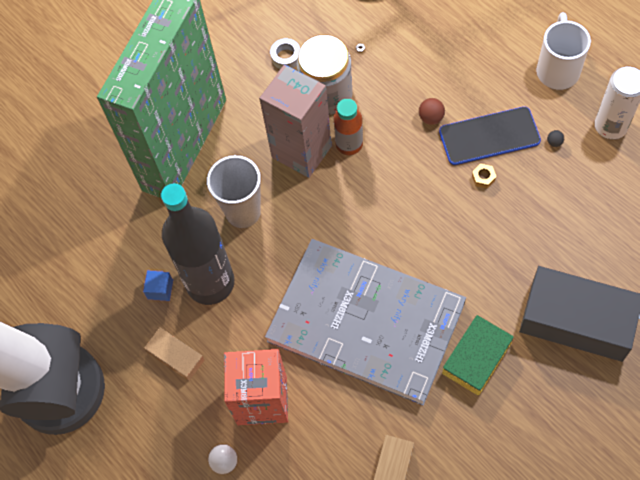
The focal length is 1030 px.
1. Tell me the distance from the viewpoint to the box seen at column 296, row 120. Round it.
It's 5 ft away.
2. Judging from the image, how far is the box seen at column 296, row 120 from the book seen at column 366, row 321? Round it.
Roughly 1 ft in a straight line.
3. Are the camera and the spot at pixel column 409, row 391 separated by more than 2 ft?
Yes.
